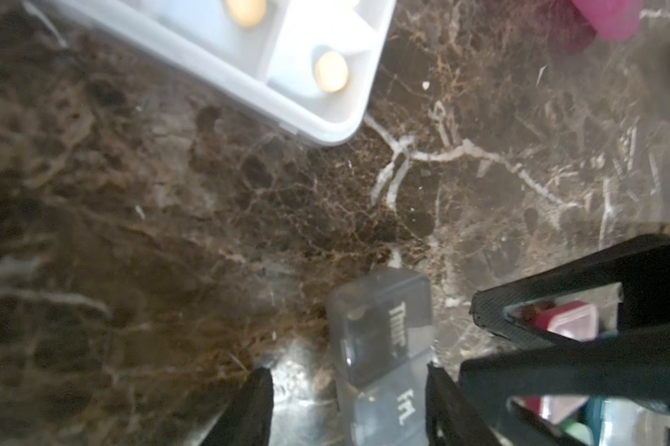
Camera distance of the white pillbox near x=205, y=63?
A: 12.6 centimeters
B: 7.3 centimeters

B

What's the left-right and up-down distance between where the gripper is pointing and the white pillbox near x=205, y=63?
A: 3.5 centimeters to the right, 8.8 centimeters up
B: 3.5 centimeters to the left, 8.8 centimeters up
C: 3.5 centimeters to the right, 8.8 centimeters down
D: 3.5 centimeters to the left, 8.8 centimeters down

B

